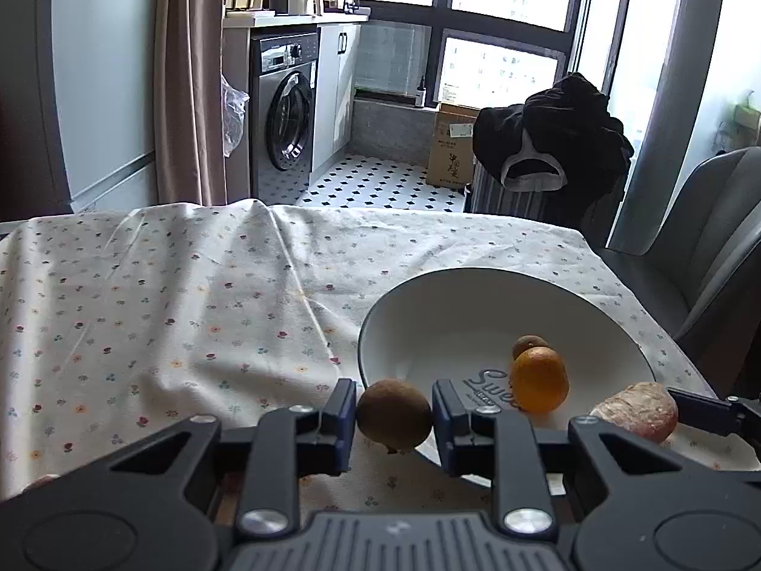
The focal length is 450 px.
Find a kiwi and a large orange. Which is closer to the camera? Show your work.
Kiwi: at (392, 407), depth: about 13.7 cm
Large orange: at (540, 382), depth: about 26.7 cm
Compare the depths: 13.7 < 26.7
Closer: kiwi
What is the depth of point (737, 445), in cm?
26.0
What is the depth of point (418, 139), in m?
2.637
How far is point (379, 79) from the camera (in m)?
2.627
